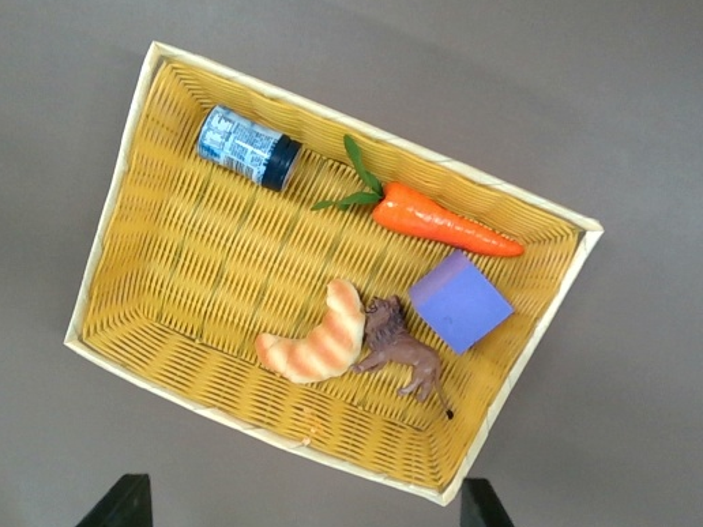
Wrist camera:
Would it be wrong to call the purple block @ (457, 301) the larger one compared with the yellow basket @ (209, 260)? yes
At the same range, which of the yellow basket @ (209, 260) or the purple block @ (457, 301) would return more points to a depth camera? the yellow basket
